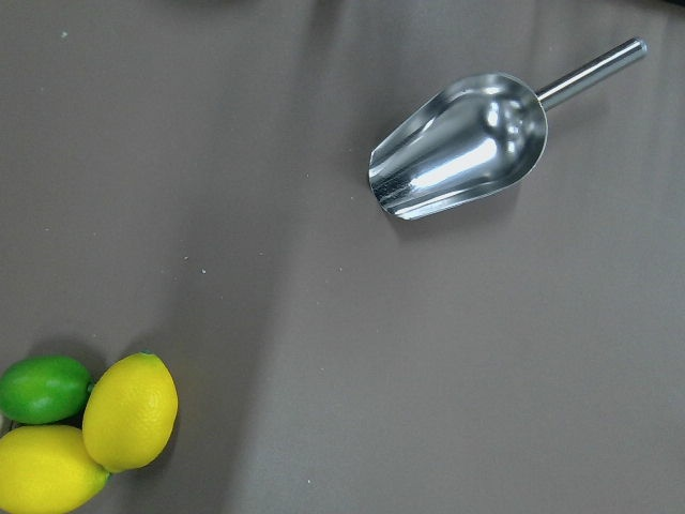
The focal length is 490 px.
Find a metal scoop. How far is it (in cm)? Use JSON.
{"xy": [461, 149], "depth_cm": 41.5}
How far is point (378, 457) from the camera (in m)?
0.421
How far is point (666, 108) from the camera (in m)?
0.442
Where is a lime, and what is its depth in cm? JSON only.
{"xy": [43, 388], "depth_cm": 37.7}
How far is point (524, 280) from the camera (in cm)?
43.2
